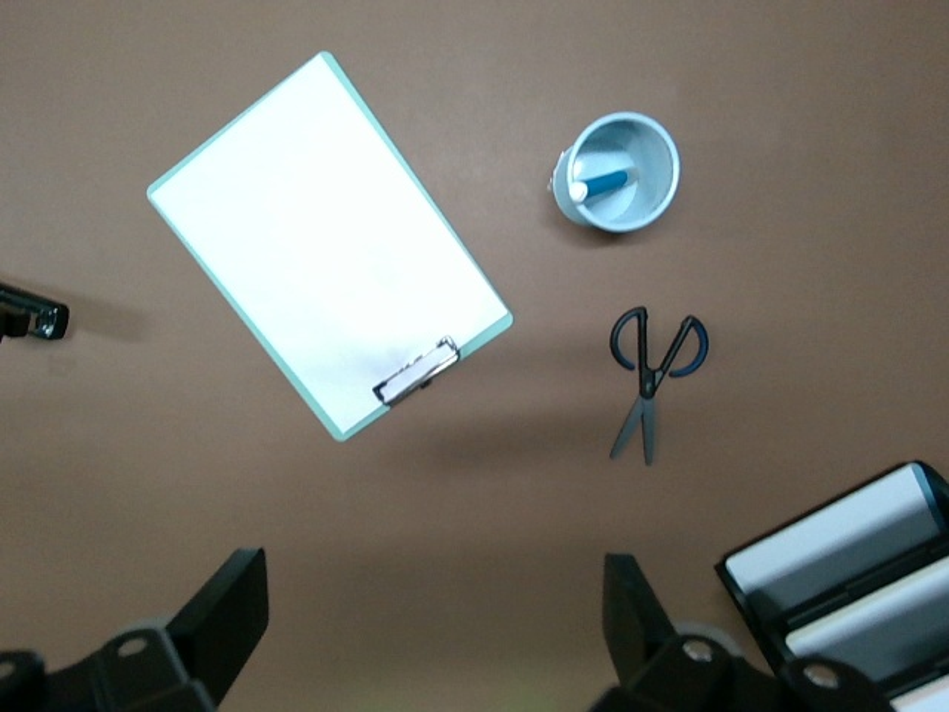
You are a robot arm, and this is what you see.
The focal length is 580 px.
| the clipboard located at (298,206) width, estimated | 30.9 centimetres |
